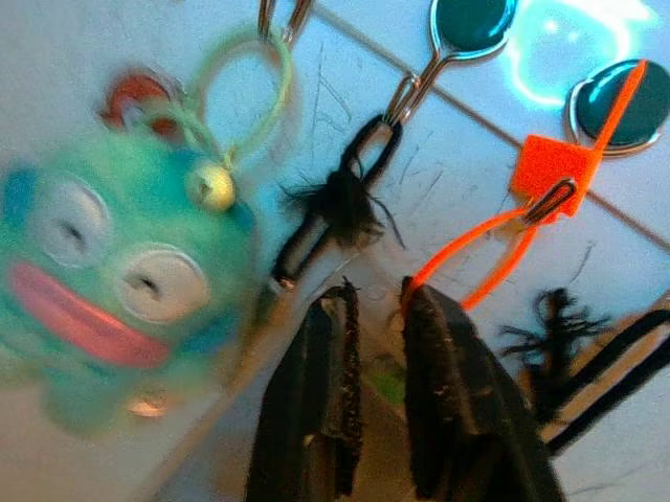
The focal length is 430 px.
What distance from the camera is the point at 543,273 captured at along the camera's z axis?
4.49 inches

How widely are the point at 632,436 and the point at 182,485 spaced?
0.478 ft

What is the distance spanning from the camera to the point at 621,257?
4.27 inches

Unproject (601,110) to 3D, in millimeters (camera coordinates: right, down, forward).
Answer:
(66, -34, 105)

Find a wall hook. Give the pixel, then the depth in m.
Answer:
[641, 113], 0.102 m

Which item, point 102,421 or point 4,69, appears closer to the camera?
point 102,421

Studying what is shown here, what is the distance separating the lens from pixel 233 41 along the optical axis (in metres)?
0.129

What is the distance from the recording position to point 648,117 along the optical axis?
0.102 meters

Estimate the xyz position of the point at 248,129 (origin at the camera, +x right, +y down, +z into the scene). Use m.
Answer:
(-0.027, -0.036, 0.131)

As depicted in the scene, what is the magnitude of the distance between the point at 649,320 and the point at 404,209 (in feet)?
0.221

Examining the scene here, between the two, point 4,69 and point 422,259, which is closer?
point 422,259

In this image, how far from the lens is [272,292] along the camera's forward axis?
134mm

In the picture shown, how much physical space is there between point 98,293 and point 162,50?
0.080 m

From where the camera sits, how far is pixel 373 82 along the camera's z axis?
0.394 ft

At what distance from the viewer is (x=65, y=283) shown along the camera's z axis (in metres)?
0.110

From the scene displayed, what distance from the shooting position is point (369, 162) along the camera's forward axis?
0.122 m

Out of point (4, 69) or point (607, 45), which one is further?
point (4, 69)

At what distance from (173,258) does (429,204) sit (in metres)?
0.072
